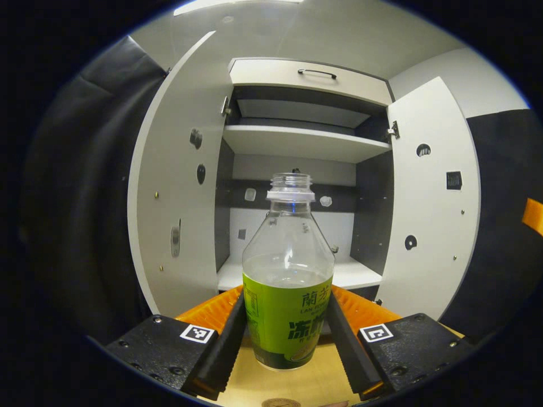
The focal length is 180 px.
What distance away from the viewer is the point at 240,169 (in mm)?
651

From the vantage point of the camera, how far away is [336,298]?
105mm

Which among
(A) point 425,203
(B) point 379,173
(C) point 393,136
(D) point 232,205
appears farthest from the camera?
(D) point 232,205

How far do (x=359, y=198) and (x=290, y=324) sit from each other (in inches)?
24.96

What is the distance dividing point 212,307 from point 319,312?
72mm

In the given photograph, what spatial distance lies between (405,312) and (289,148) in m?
0.627

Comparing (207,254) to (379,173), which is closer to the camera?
(207,254)

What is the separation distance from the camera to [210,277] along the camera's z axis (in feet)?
1.161

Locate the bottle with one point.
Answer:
(288, 282)

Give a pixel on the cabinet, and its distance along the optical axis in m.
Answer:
(299, 153), 0.598 m

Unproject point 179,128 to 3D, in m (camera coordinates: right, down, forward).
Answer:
(-0.124, -0.112, 0.197)

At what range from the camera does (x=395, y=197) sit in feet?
1.288

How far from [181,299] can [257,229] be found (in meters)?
0.453

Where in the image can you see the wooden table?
[293,384]

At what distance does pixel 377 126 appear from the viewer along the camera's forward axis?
0.474 m

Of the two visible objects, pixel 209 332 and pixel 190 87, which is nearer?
pixel 209 332

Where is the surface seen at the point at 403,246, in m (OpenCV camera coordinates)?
(0.314, 0.118, 0.339)

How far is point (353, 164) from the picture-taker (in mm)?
660

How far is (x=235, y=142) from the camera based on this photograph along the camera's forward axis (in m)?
0.507

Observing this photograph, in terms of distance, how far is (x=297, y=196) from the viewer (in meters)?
0.107
